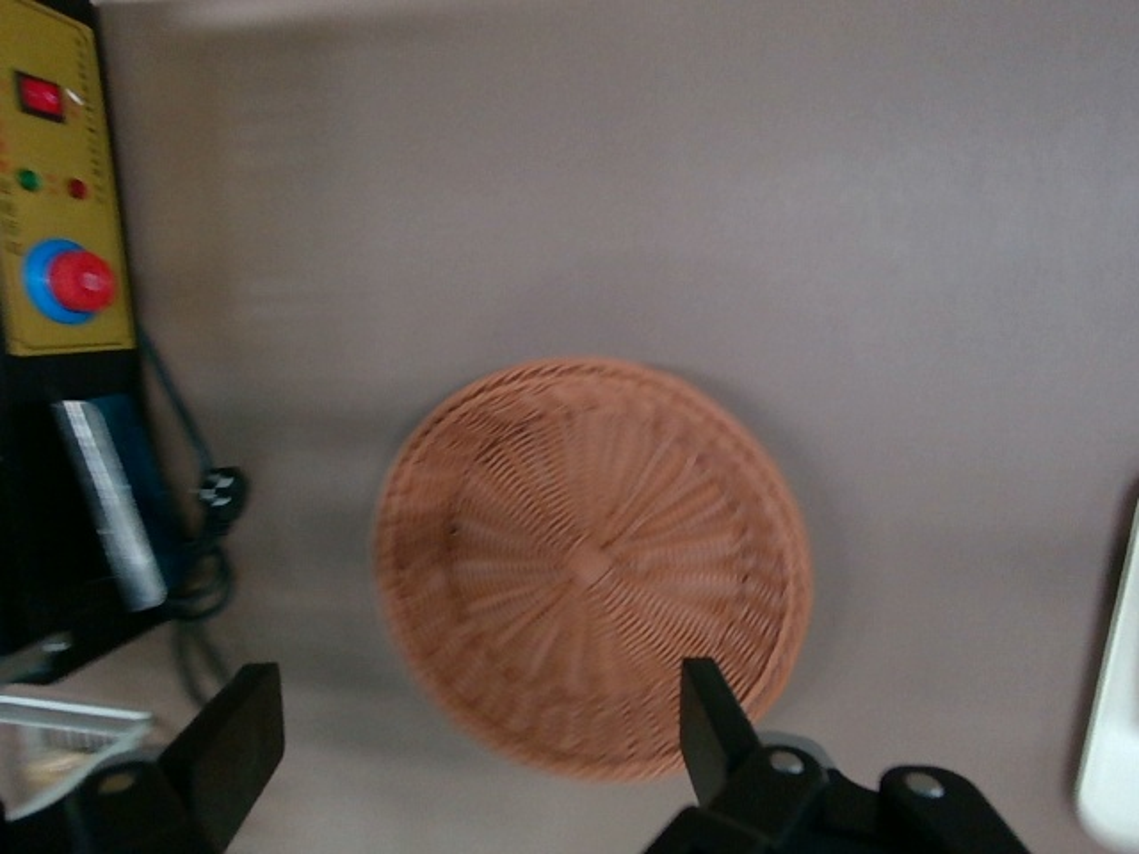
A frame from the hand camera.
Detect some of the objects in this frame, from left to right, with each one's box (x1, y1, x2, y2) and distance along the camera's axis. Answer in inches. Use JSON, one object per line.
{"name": "yellow black control box", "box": [0, 0, 135, 358], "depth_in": 18.2}
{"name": "clear plastic container", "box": [0, 694, 153, 820], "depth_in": 24.8}
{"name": "round wicker basket", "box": [376, 359, 812, 779], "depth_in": 19.5}

